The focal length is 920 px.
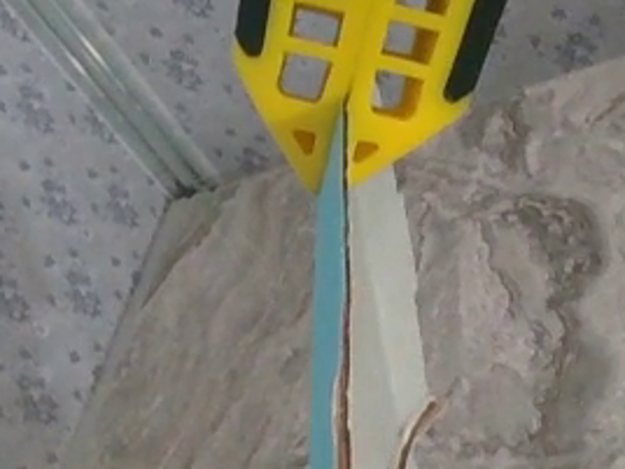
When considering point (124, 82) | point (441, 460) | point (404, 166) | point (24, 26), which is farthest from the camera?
point (124, 82)

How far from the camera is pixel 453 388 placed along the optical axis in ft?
1.90

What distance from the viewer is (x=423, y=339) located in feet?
2.04

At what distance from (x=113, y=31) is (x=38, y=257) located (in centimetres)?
24.0

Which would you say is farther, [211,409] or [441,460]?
[211,409]

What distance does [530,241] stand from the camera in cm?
63.2

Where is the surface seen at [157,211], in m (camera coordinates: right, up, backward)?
(-0.161, 0.024, -0.957)

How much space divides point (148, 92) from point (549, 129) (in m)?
0.42

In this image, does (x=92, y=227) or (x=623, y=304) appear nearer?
(x=623, y=304)

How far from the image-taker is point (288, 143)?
19.7cm

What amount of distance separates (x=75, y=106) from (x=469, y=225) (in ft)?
1.39

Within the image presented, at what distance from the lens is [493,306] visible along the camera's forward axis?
0.61 metres

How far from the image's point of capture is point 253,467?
620mm

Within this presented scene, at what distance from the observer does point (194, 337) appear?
2.490 feet

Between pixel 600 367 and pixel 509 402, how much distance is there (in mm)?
58

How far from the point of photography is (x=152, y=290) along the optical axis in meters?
0.84

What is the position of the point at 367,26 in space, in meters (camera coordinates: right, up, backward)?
(0.011, 0.041, -0.183)

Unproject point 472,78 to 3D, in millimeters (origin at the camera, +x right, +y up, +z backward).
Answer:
(33, 33, -192)

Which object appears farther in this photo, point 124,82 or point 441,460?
point 124,82

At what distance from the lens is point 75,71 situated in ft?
2.93

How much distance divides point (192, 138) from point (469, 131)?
332 mm

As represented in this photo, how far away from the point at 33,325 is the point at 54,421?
8.2 cm

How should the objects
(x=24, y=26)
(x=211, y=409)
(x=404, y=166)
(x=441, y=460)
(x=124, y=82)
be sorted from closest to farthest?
(x=441, y=460), (x=211, y=409), (x=404, y=166), (x=24, y=26), (x=124, y=82)
